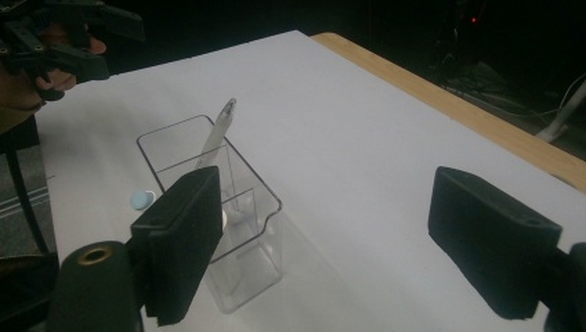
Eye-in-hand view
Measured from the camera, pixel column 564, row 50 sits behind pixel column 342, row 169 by 1.14 m.
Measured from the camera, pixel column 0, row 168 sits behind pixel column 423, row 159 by 0.83 m.
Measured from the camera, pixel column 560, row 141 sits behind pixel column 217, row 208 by 1.42 m.
